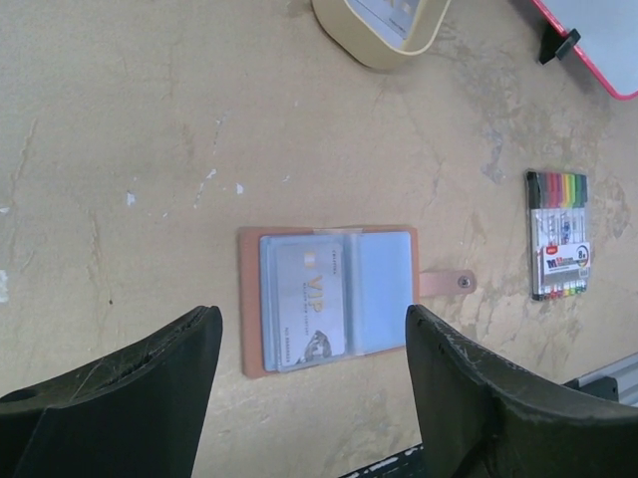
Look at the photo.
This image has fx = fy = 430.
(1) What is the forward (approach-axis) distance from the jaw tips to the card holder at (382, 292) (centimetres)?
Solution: approximately 12.4 cm
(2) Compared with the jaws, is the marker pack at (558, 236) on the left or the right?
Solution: right
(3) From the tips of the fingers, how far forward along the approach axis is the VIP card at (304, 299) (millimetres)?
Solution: approximately 99 mm
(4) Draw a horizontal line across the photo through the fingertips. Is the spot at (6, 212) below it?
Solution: no
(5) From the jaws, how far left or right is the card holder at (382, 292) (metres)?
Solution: right by 0.047 m
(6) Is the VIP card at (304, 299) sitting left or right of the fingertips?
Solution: left
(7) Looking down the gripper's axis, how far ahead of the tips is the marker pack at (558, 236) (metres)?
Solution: approximately 0.243 m
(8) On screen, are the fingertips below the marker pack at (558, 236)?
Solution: yes
